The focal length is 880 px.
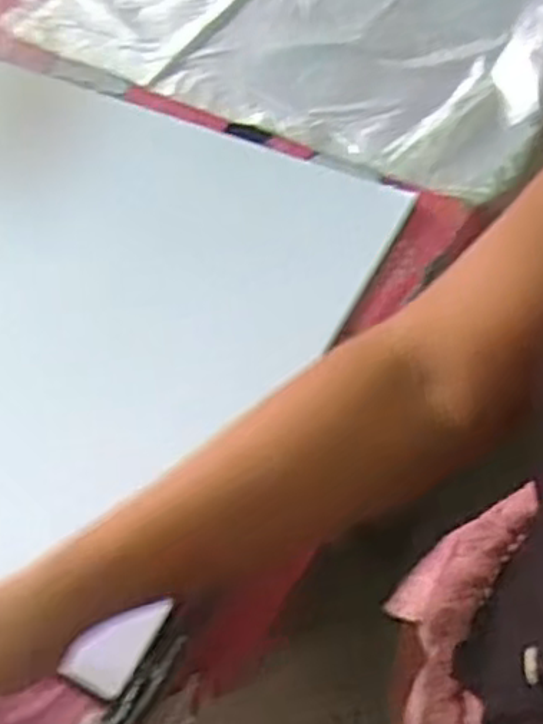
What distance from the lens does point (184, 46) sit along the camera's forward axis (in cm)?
75.8

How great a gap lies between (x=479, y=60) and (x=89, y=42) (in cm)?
33.7

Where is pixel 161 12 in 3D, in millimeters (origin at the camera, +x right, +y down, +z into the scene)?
(-100, -318, 784)

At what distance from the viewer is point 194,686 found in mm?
504

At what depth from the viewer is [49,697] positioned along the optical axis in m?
0.460

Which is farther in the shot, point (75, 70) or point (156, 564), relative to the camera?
point (75, 70)

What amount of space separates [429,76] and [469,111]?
0.058 meters

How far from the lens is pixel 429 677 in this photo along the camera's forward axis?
0.438m

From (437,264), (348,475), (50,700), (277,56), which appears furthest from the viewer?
(277,56)

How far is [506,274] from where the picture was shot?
358 mm

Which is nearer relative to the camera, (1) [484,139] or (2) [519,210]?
(2) [519,210]

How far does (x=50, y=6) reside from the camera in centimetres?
79.5

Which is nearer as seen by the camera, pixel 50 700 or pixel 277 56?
pixel 50 700

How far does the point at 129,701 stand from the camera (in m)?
0.461

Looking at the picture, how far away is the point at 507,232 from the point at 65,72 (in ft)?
1.703

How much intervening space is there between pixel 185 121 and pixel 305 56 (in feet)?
0.397

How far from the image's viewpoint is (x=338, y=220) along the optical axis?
28.19 inches

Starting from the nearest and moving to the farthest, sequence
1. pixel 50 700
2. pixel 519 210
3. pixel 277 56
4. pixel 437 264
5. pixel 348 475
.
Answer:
pixel 519 210, pixel 348 475, pixel 50 700, pixel 437 264, pixel 277 56

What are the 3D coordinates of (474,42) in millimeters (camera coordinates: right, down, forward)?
(171, -268, 715)

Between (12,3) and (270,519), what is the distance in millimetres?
629

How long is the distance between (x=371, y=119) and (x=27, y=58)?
1.029 ft

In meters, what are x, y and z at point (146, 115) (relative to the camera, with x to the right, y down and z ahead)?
(-0.100, -0.198, 0.700)

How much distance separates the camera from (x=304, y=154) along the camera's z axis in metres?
0.664
